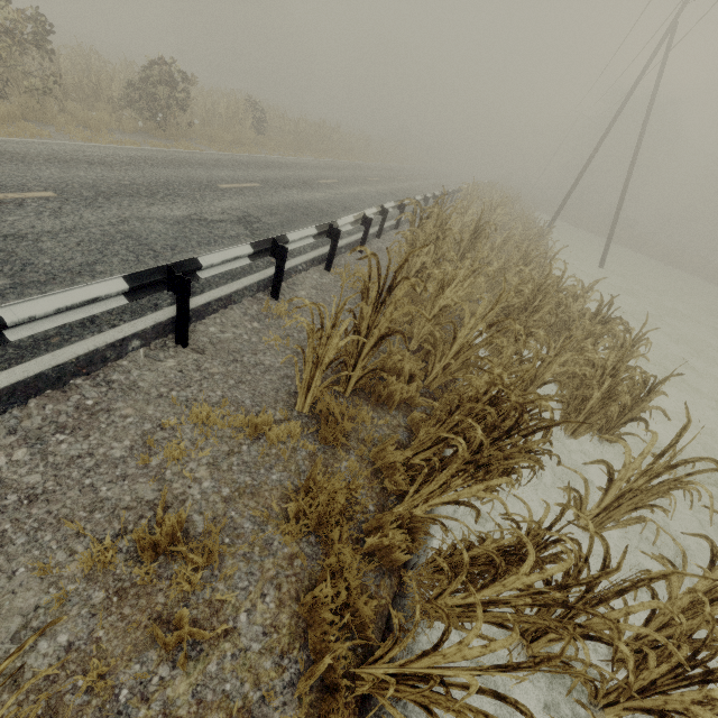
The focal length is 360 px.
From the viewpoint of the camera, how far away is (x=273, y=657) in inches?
88.7

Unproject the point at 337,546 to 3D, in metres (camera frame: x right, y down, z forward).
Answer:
(-0.15, 1.26, 2.40)

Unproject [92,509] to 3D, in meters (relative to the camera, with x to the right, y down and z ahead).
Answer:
(-1.94, 1.10, 2.61)

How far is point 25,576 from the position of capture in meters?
2.21

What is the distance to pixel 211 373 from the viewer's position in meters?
4.12

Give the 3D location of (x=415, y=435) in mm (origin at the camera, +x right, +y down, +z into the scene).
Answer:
(677, 918, 4289)

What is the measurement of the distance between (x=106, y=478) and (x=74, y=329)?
1881mm

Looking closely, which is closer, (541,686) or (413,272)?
(541,686)

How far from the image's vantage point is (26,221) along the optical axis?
509cm

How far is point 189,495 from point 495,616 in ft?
8.26

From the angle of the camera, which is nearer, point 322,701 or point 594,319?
point 322,701

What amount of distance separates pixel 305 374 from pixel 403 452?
1305 mm

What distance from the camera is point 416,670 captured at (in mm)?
2059

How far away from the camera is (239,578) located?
100.0 inches

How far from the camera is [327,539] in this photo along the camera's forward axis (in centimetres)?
289

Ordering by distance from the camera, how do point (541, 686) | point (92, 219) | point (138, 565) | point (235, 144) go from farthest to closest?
point (235, 144) → point (92, 219) → point (541, 686) → point (138, 565)

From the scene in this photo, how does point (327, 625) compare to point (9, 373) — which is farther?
point (9, 373)

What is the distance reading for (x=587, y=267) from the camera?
76.5 ft

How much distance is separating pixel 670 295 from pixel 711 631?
29.0 m

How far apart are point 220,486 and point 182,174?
9.31 m

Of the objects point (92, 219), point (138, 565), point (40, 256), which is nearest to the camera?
point (138, 565)

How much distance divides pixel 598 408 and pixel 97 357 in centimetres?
653
